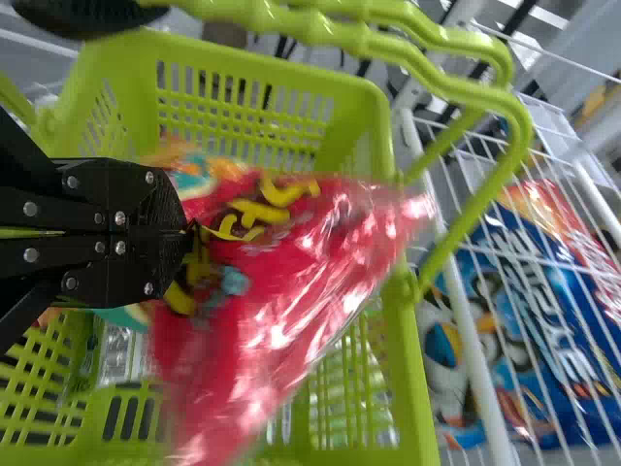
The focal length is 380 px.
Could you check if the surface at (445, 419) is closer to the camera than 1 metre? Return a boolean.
true
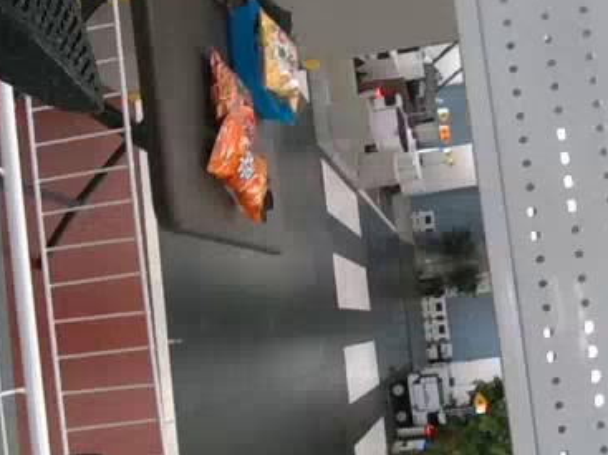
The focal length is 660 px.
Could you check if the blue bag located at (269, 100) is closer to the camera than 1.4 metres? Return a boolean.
false
